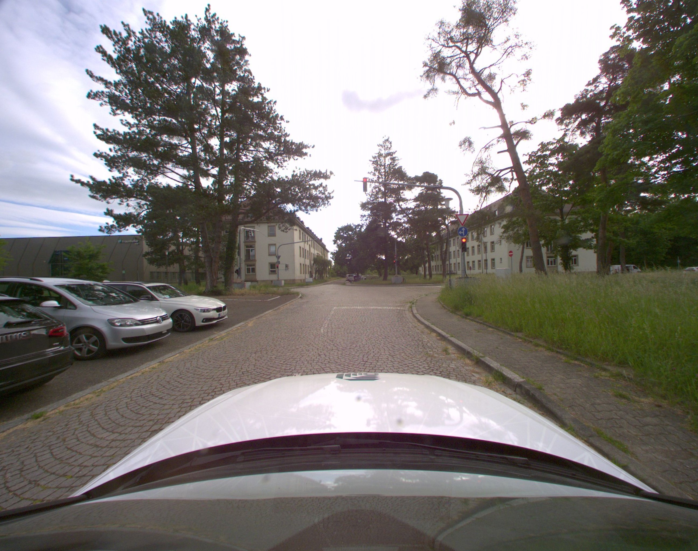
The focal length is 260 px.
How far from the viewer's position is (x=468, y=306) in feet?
29.1

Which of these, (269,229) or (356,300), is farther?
(269,229)

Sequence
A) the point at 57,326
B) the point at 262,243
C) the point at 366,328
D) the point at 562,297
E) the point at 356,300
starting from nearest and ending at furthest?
the point at 57,326, the point at 562,297, the point at 366,328, the point at 356,300, the point at 262,243

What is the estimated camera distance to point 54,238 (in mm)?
49059

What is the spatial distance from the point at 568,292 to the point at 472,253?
63.8 metres

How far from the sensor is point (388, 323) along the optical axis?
8282 millimetres

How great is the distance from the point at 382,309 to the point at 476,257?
2257 inches

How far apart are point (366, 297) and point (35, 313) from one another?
14.9m

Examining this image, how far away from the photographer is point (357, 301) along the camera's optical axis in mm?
15096

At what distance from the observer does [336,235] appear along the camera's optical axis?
58.1m

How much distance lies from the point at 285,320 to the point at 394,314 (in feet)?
13.7

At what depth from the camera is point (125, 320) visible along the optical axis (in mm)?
5367

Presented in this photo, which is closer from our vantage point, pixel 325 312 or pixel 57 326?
pixel 57 326

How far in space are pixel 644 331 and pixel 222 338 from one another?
8.48 meters

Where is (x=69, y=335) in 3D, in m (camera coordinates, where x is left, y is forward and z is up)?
(4.17, 3.83, -0.89)

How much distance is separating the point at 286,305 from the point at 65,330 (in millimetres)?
11364

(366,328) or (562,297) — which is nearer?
(562,297)

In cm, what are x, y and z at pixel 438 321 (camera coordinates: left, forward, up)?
(-254, 781, -142)

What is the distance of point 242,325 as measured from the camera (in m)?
9.10

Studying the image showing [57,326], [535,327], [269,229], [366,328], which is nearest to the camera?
[57,326]

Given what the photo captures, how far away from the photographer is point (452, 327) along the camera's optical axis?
23.1 feet

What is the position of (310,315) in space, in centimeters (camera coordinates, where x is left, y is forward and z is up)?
(170, 1028, -163)

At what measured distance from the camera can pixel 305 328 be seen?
764cm
